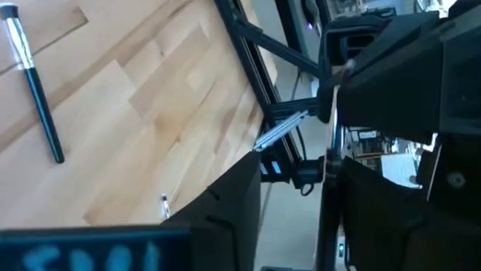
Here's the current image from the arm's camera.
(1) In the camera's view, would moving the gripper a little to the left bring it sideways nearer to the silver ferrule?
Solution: yes
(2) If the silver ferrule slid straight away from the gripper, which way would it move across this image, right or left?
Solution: left
